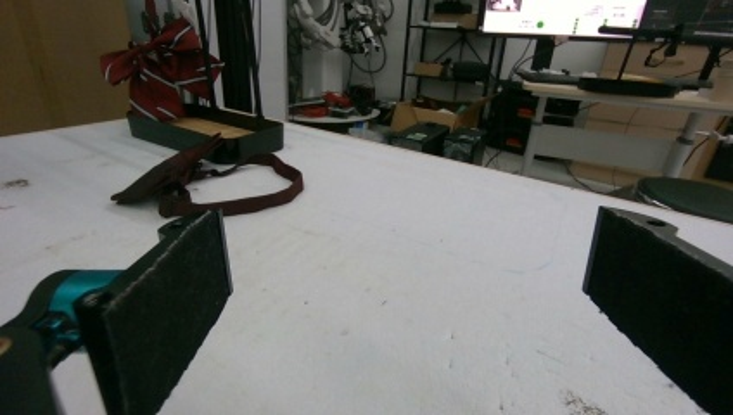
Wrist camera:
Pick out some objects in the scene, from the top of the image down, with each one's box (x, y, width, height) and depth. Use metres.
cardboard box: [0, 0, 130, 137], 1.521 m
cardboard box: [430, 14, 49, 15], 2.797 m
cardboard box: [413, 62, 31, 16], 2.959 m
white desk: [520, 81, 213, 95], 1.569 m
cardboard box: [391, 97, 98, 34], 2.443 m
white desk: [0, 121, 733, 294], 0.238 m
black storage box: [389, 123, 60, 33], 1.680 m
black storage box: [443, 128, 45, 38], 1.730 m
black stool: [633, 176, 100, 47], 0.983 m

